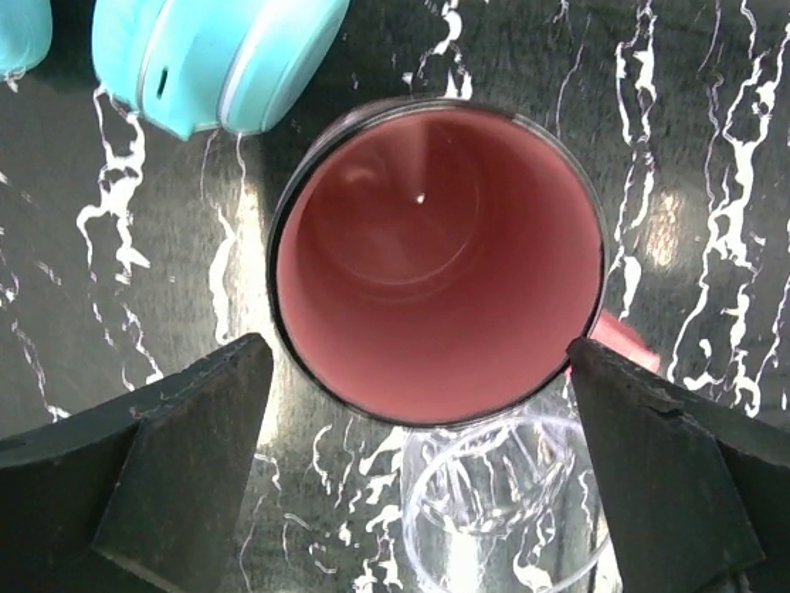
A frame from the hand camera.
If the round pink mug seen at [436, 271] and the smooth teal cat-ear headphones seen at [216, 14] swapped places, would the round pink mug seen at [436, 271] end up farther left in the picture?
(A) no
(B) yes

B

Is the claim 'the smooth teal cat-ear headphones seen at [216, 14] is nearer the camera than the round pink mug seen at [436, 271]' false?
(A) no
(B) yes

A

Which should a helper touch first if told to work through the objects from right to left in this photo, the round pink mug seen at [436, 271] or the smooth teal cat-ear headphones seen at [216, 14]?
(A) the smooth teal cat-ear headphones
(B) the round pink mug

B

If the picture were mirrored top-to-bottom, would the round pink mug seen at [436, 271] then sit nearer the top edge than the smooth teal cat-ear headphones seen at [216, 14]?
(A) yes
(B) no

A

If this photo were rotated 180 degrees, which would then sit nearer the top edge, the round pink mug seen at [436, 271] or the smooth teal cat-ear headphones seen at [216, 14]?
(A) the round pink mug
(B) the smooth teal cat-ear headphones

A

